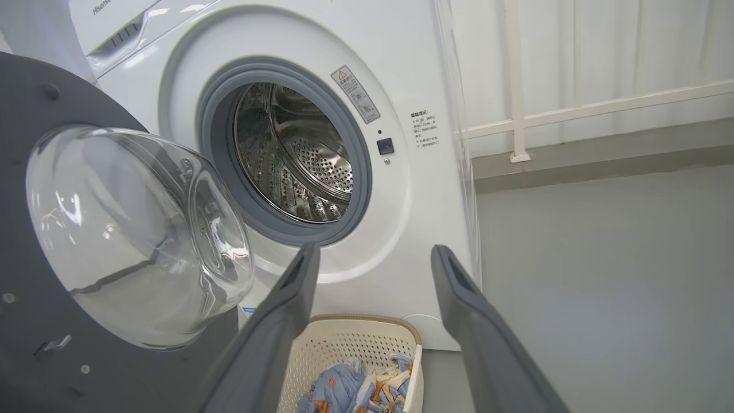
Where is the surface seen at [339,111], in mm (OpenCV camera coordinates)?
(-36, -130, 397)

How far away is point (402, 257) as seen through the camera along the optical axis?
47.9 centimetres

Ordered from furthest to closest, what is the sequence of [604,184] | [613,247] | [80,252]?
1. [604,184]
2. [613,247]
3. [80,252]

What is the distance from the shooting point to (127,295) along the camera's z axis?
0.25 metres

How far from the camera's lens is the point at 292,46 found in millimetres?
372

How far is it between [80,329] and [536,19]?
128.5cm

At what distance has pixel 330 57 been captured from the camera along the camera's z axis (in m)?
0.36

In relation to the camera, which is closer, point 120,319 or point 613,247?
point 120,319

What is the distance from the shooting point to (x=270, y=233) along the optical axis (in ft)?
1.86

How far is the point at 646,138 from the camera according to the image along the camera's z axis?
1.01m

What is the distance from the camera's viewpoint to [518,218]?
0.94 metres

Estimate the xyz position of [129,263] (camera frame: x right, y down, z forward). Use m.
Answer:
(-0.216, 0.054, 0.254)

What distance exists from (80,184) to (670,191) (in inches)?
52.92

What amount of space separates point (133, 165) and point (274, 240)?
1.009 ft

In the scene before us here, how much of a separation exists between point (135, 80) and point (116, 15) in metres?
0.10

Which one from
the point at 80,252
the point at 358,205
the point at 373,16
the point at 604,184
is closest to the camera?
the point at 80,252

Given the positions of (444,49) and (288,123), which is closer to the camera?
(444,49)

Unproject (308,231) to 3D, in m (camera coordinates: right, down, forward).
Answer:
(-0.113, 0.054, 0.567)

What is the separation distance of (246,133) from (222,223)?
0.932ft

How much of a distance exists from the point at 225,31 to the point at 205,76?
0.274 feet

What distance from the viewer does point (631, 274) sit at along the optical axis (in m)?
0.62

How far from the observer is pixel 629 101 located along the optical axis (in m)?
0.94
